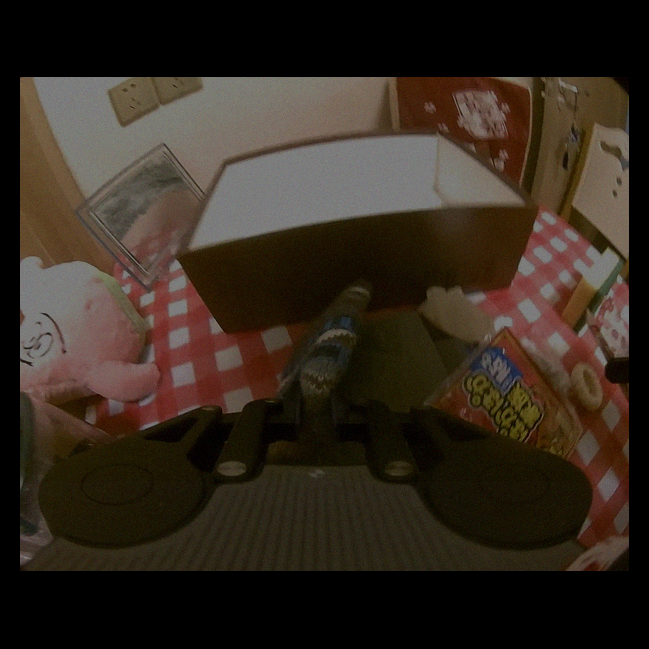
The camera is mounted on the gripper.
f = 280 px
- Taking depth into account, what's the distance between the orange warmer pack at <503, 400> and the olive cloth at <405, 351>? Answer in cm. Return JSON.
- {"result_cm": 9.5}
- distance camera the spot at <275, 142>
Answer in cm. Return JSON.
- {"result_cm": 49.3}
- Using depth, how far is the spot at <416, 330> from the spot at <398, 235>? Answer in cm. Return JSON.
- {"result_cm": 8.0}
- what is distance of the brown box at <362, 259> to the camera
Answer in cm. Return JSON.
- {"result_cm": 24.1}
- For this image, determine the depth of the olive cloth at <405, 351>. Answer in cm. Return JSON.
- {"result_cm": 21.9}
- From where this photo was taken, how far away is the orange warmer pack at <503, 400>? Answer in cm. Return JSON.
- {"result_cm": 18.3}
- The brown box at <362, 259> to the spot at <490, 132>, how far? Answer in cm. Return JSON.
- {"result_cm": 35.7}
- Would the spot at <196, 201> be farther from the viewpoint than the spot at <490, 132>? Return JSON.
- {"result": true}
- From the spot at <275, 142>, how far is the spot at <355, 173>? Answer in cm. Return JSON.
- {"result_cm": 21.0}
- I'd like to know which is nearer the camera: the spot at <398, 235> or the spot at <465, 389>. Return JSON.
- {"result": "spot at <465, 389>"}
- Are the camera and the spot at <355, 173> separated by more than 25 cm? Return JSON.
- {"result": true}
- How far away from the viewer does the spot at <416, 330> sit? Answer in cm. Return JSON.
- {"result_cm": 22.7}
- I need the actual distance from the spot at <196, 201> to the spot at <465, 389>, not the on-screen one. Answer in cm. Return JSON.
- {"result_cm": 51.2}
